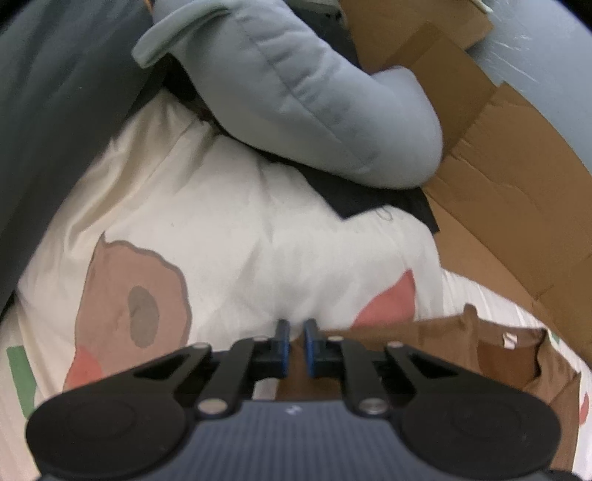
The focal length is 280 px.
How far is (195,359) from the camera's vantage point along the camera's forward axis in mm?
83

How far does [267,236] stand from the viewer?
159mm

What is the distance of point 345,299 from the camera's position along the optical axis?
0.16 m

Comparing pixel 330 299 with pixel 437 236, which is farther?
pixel 437 236

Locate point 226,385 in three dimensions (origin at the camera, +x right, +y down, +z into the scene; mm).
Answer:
(-18, 34, 68)

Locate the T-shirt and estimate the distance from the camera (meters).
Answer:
[500,355], 0.229 meters

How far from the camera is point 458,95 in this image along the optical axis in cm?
25.3

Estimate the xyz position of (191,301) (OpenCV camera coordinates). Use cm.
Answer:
(-5.5, 2.2, 14.3)

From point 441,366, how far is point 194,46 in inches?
7.32

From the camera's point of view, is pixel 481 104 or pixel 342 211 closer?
pixel 342 211

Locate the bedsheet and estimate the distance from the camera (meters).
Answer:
[222, 222], 0.158 meters

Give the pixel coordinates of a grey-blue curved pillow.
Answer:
[315, 93]

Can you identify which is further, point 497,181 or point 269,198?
point 497,181

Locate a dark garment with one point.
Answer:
[56, 111]

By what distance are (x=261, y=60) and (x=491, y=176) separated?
0.36 meters

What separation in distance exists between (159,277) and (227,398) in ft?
0.33

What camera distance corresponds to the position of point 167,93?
157 mm

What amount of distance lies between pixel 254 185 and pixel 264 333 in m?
0.09

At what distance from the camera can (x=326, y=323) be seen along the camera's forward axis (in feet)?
0.52

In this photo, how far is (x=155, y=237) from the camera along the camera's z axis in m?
0.14

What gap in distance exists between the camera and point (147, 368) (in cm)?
7.5
